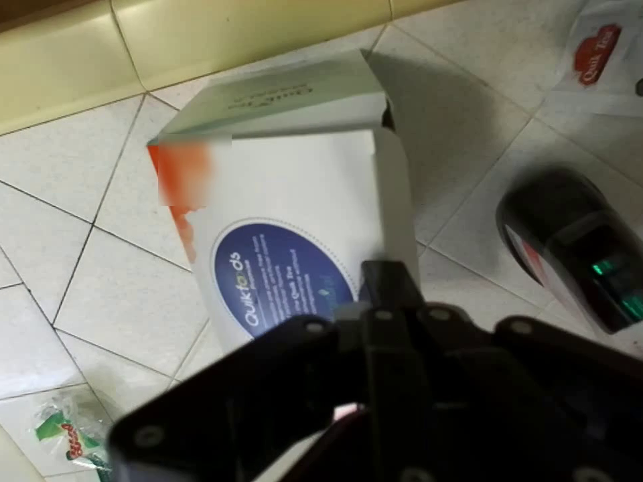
Operator: Check whether the camera can see a glossy yellow tile edging. Write 1 for yes and 0 for no.
Robot: 1
Operator: Quik Tea packet visible? Write 1 for yes and 0 for no.
Robot: 1
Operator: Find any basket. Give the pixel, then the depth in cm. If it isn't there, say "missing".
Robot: missing
